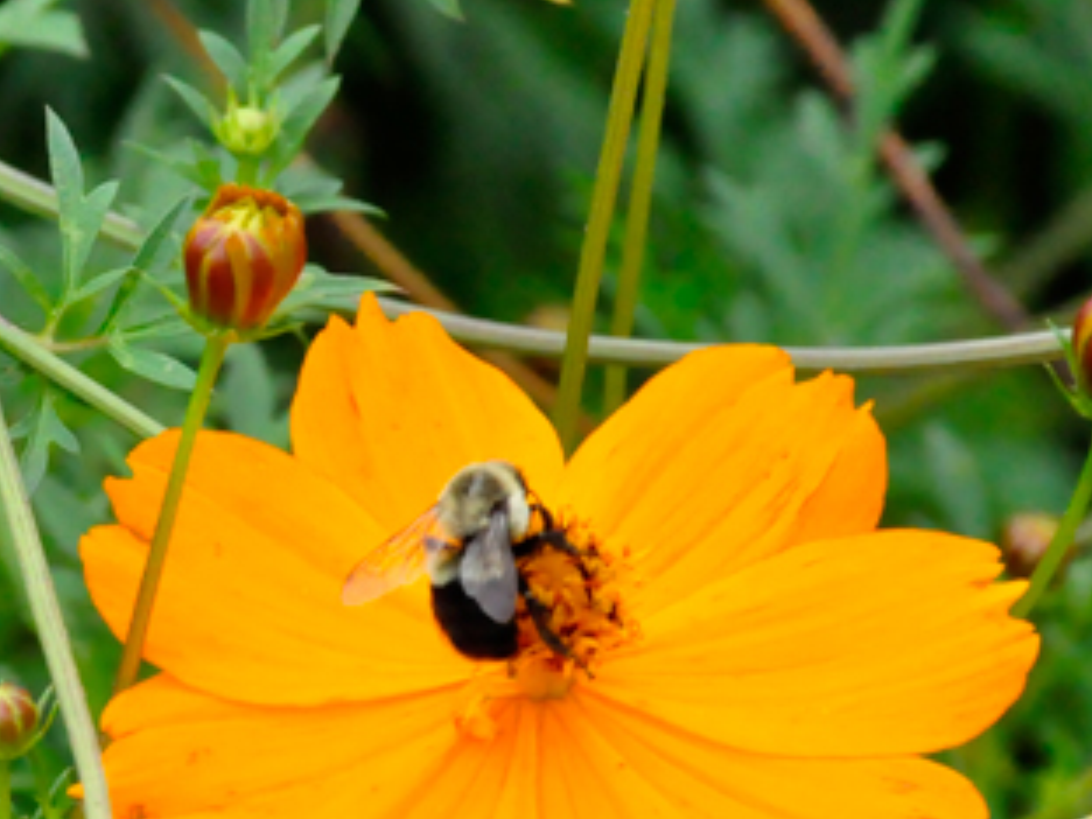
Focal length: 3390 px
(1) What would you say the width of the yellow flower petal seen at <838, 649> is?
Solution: About 0.014m
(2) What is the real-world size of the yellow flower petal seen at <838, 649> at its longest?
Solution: About 0.029m
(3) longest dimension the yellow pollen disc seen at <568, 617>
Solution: About 0.016m
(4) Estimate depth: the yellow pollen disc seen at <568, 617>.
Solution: About 0.233m
